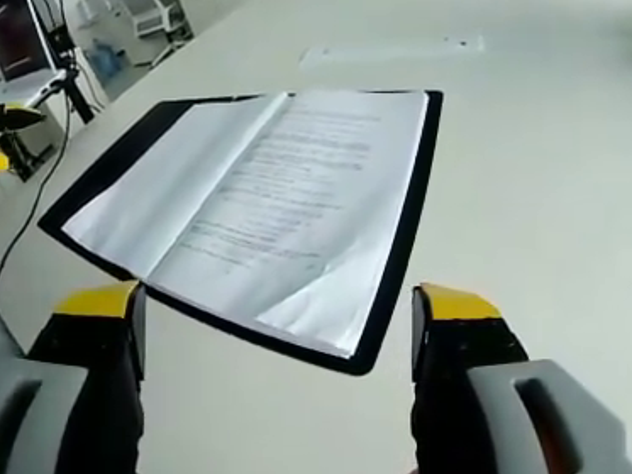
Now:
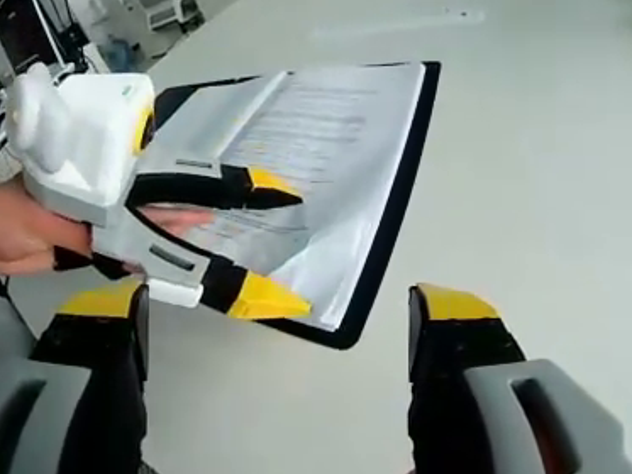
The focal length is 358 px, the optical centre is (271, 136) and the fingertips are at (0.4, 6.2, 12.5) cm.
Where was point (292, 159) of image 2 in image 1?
[297, 184]
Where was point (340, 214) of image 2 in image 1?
[350, 241]
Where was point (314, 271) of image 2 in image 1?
[329, 299]
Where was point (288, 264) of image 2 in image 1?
[303, 292]
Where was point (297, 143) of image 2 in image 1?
[301, 167]
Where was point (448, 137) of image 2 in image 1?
[451, 166]
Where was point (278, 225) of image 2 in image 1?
[287, 250]
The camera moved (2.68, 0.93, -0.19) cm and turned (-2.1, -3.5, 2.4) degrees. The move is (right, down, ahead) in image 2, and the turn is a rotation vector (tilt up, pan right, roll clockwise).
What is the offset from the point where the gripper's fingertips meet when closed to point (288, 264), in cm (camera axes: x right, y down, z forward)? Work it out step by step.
Same point in image 1: (303, 292)
Lens distortion: small
With the camera's turn undone = (303, 292) rotated by (2.1, 3.5, -2.4) degrees = (331, 276)
Parallax in x = 331 − 288 = 43 px
Pixels from centre = 331 − 271 = 60 px
Depth = (focal length × move right − pixels from centre × move ahead) ÷ parallax = (358 × 2.68 − 60 × (-0.19)) ÷ 43 = (959.44 − (-11.4)) ÷ 43 = 970.84 ÷ 43 = 22.6 cm
Right of the camera ≈ 1.1 cm
Down from the camera ≈ 8.5 cm
From the fingertips = (right, down, depth) − fingertips = (1.1, 8.5, 22.6) − (0.4, 6.2, 12.5) = (0.7, 2.3, 10.1) cm
Between the fingers? no
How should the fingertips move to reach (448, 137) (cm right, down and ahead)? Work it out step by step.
Same point in image 1: (451, 166)
Lens distortion: too large to triangulate
Depth ≈ 27.8 cm
Right of the camera ≈ 15.0 cm
Down from the camera ≈ 0.1 cm
From the fingertips = (right, down, depth) − fingertips = (15.0, 0.1, 27.8) − (0.4, 6.2, 12.5) = (14.6, -6.1, 15.3) cm
Between the fingers? no
